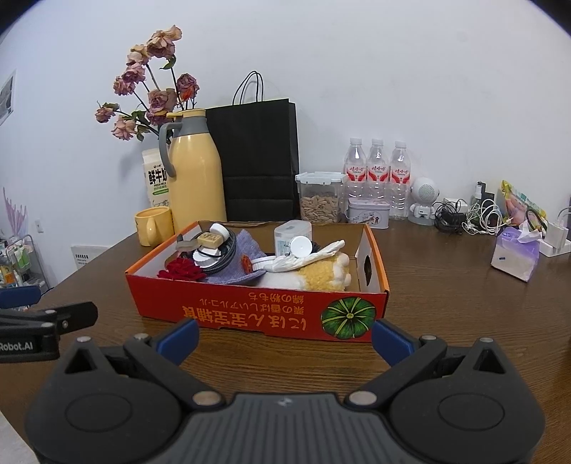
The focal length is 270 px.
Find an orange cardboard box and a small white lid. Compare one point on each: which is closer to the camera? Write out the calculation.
Orange cardboard box: at (342, 316), depth ≈ 26.7 cm
Small white lid: at (300, 245), depth ≈ 32.6 cm
Compare the depths: 26.7 < 32.6
Closer: orange cardboard box
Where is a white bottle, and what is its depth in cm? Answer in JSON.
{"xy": [355, 163], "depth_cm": 66.3}
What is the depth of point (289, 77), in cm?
62.7
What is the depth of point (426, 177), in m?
0.638
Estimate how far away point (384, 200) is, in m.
0.638
